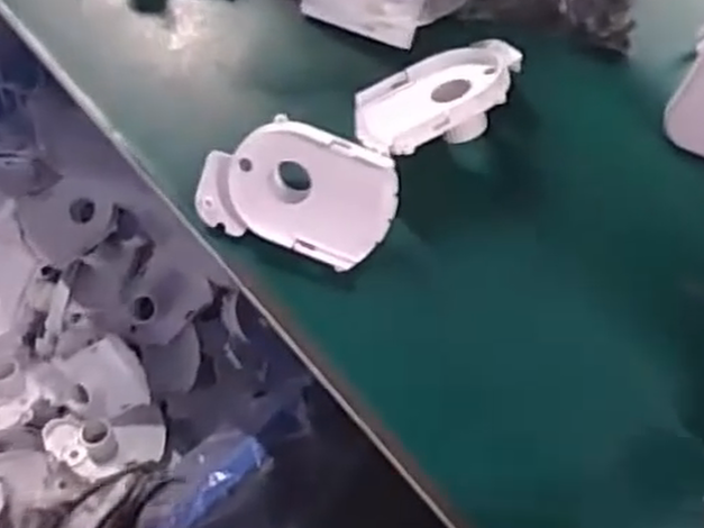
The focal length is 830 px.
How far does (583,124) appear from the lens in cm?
47.8

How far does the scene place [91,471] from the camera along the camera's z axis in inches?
29.54

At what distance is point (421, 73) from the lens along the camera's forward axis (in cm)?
48.0

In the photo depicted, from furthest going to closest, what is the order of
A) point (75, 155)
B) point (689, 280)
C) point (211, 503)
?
point (75, 155) > point (211, 503) > point (689, 280)

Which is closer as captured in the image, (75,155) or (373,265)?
(373,265)

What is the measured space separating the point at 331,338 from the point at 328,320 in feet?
0.033

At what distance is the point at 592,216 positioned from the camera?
1.542 feet

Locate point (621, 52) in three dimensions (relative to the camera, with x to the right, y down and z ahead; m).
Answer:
(0.165, -0.130, 0.504)

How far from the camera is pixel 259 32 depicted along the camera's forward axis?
0.515 m

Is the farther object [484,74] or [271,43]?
[271,43]

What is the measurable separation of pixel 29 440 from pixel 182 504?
0.278m

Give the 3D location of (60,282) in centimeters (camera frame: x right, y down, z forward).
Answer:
(-26.4, 1.7, 76.4)

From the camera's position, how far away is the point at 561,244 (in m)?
0.473

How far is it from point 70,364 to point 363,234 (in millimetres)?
456

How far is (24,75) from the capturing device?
0.674m

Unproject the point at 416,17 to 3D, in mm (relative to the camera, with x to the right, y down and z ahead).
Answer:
(37, -143, 483)

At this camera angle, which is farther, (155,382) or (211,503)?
(155,382)

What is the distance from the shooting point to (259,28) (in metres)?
0.515

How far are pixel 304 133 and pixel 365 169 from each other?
37 millimetres

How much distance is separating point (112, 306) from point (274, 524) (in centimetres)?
28.1

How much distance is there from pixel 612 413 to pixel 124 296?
18.26 inches

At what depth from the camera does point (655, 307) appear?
459 mm

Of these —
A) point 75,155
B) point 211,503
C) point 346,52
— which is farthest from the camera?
point 75,155
